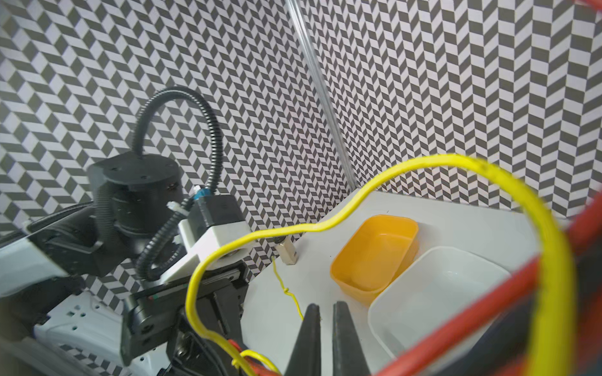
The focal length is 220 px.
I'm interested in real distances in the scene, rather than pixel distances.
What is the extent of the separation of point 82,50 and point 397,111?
81.7 centimetres

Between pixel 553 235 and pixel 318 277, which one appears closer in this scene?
pixel 553 235

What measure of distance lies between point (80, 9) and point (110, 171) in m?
0.579

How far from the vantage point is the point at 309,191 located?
91.5cm

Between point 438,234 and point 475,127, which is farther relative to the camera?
point 438,234

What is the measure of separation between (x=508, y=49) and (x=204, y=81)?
2.472 feet

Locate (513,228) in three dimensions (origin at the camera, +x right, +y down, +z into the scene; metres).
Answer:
(0.525, 0.093, 0.491)

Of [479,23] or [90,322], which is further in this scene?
[479,23]

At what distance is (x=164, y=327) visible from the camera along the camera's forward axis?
0.190 metres

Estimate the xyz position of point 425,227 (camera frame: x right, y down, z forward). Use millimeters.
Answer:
(381, 114, 629)

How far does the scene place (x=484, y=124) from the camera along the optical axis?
48.9cm

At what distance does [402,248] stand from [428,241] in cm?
7.5

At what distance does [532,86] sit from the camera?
0.393 meters

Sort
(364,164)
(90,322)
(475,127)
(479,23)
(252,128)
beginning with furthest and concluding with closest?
(364,164) → (252,128) → (475,127) → (479,23) → (90,322)

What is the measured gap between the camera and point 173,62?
63.4cm

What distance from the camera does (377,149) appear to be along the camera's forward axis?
31.49 inches

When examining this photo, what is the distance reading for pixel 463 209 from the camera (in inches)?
24.29

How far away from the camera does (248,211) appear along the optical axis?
0.788 meters

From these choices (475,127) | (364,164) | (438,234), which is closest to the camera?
(475,127)

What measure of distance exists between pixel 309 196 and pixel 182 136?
498 millimetres

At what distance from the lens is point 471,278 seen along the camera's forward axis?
1.376ft

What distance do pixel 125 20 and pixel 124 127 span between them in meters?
0.245

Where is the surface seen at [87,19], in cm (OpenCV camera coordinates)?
(-48.9, -36.1, 54.2)
